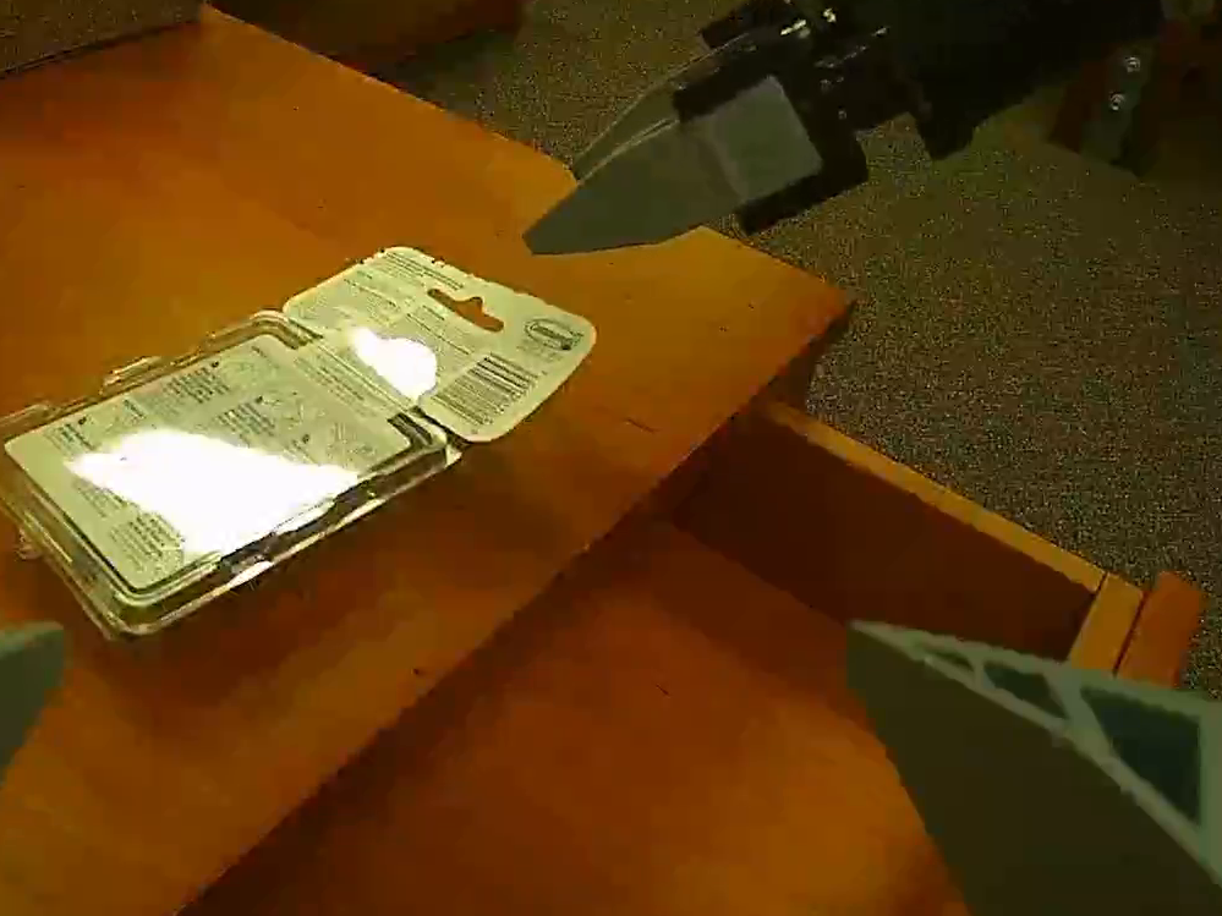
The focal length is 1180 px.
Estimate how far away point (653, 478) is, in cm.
38.5
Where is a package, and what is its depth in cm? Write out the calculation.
Position in the image: (231, 455)
Edges: (26, 547), (564, 311)
Size in pixels = sqrt((564 - 26)^2 + (547 - 311)^2) = 587 px
Real size ≈ 17.5 cm
Distance = focal length * real size / size in pixels = 1180 * 17.5 / 587 = 35.2 cm
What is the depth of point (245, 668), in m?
0.305
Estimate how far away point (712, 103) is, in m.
0.313
